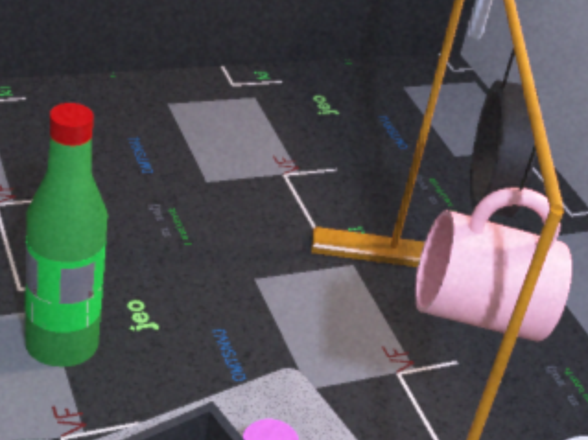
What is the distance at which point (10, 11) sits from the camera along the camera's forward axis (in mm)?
1244

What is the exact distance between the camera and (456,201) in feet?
4.077

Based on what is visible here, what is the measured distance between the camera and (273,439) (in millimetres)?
888

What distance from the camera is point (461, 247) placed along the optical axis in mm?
694

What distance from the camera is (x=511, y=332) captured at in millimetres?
659

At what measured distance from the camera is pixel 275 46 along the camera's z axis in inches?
54.75

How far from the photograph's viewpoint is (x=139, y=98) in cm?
130.2

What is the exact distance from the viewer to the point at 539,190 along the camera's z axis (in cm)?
128.2

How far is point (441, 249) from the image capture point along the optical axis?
0.753 metres
